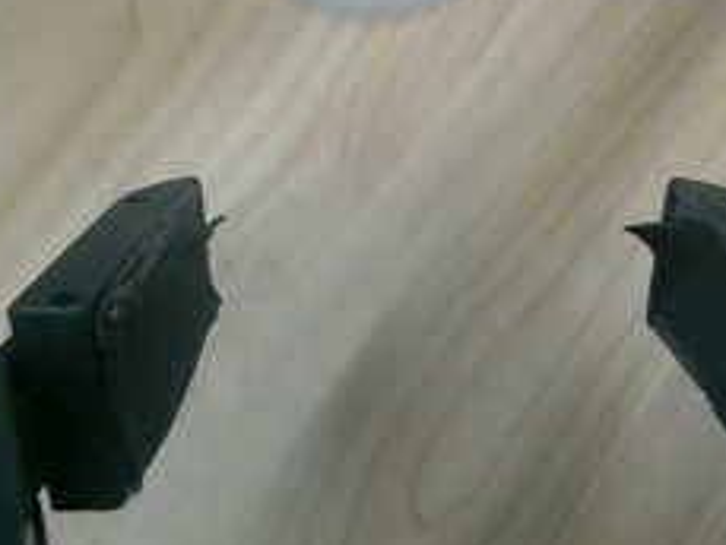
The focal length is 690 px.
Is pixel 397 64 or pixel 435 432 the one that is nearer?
pixel 435 432

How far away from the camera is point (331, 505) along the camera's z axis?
0.12 meters

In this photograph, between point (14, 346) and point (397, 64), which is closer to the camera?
point (14, 346)

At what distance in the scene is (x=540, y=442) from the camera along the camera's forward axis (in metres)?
0.12

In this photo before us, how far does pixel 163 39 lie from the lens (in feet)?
0.54

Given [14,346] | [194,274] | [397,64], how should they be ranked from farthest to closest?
[397,64], [194,274], [14,346]

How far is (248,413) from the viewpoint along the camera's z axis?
0.438ft

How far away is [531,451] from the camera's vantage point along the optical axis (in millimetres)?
122

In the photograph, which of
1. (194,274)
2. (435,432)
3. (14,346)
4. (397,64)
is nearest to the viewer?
(14,346)

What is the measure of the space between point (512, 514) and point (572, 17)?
0.10m

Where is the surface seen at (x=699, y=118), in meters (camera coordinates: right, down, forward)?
(0.067, -0.031, 0.133)

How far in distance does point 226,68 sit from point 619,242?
0.313 ft

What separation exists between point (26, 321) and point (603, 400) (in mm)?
94

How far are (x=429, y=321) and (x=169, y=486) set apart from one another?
0.06m

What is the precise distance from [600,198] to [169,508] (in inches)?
3.97

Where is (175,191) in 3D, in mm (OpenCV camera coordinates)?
(-26, -11, 95)

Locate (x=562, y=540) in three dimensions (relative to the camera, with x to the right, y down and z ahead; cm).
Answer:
(3.4, 4.5, 11.6)

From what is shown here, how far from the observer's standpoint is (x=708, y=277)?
0.09 m

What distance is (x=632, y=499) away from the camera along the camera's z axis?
0.381ft

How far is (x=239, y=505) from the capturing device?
0.13 metres

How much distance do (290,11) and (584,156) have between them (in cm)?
7.7

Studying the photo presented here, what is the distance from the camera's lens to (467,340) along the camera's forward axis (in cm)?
12.9
